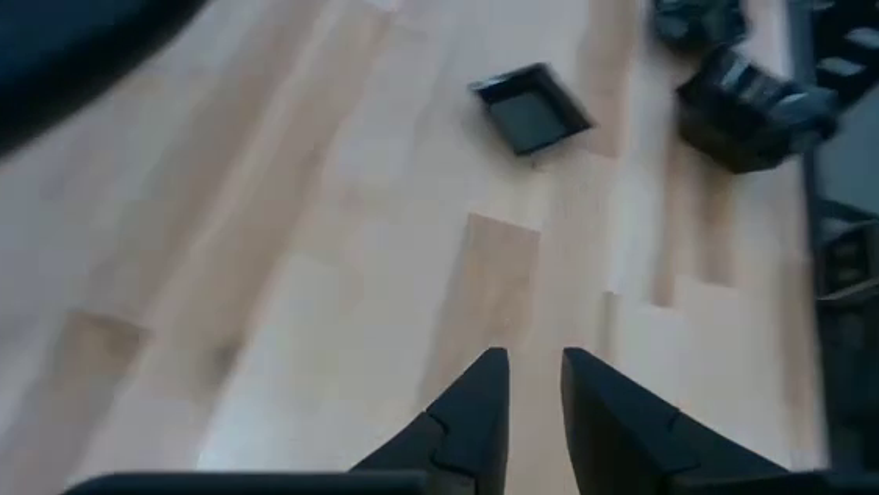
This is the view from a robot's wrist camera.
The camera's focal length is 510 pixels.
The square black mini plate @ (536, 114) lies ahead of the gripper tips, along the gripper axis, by 26.3 cm.
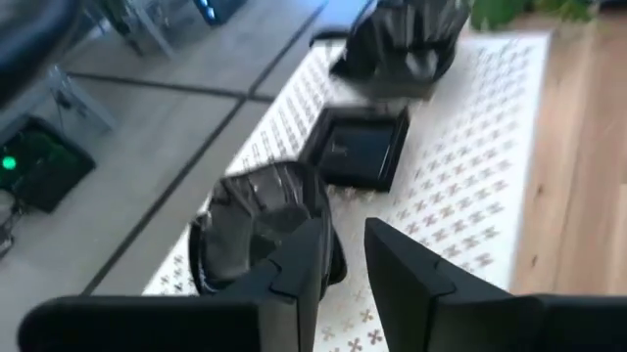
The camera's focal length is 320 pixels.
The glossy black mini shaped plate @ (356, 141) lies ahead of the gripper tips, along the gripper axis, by 11.9 cm.
